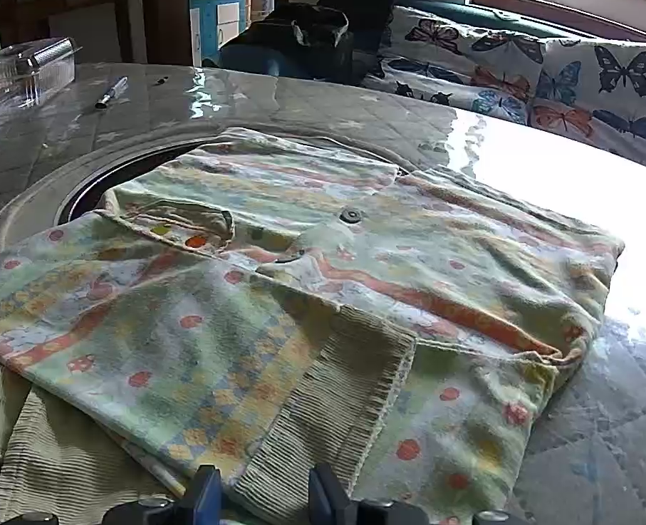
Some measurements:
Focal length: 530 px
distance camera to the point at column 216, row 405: 0.184 m
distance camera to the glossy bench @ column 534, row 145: 0.519 m
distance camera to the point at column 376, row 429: 0.186 m
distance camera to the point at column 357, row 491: 0.165 m
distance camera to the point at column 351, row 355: 0.213 m
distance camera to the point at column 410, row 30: 1.842 m
